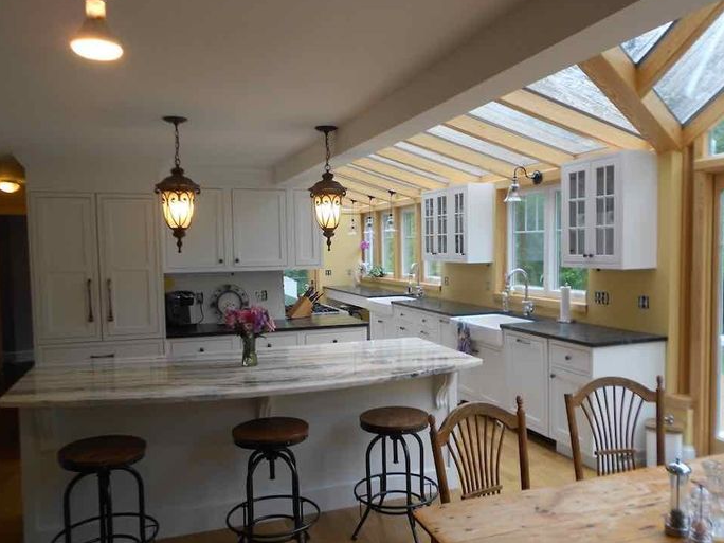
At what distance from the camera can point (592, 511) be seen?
67.9 inches

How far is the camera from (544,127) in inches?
168

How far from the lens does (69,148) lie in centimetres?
433

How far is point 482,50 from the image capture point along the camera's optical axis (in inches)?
87.4

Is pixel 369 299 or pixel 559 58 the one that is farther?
pixel 369 299

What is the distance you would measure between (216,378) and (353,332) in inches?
93.7

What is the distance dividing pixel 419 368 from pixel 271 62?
171 centimetres

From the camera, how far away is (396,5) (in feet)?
6.35

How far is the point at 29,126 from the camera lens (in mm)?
3615

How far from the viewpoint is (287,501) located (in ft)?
10.8

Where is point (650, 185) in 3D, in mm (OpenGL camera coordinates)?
(1997, 593, -3932)

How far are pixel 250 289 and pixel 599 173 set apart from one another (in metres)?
3.38

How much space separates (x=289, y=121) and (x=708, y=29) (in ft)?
7.65

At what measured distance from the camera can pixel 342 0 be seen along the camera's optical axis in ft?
6.20

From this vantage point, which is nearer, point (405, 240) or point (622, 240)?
point (622, 240)

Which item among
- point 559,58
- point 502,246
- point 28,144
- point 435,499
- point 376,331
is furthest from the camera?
point 376,331

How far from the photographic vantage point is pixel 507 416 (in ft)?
6.94

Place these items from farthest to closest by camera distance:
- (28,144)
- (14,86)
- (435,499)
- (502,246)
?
1. (502,246)
2. (28,144)
3. (435,499)
4. (14,86)

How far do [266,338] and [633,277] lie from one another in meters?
3.05

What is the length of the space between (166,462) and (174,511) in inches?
10.7

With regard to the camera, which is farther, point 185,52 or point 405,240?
point 405,240

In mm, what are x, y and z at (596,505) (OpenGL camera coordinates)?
(732, -731, -1765)

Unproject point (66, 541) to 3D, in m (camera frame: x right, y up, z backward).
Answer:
(-1.33, -1.22, -2.58)
